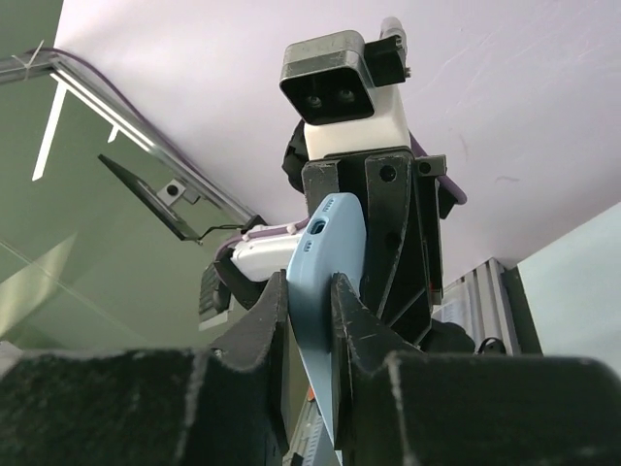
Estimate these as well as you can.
> depth from camera for the spot at x=157, y=166
Its depth is about 82.6 cm.
> Compute the depth of the spot at x=95, y=129 in camera coordinates.
The spot at x=95, y=129 sits about 96.8 cm away.
> Please report the distance between the lens and the spot at x=561, y=91.
56.1 cm or so.
> Quick one: the spot at x=498, y=276 or the spot at x=356, y=108, which is farther out from the camera?
The spot at x=498, y=276 is the farther one.
> closer one? the spot at x=334, y=16 / the spot at x=189, y=109
Should be the spot at x=334, y=16.
> What's the spatial distance between the spot at x=334, y=16 and the spot at x=95, y=129?
My estimate is 70.9 cm.
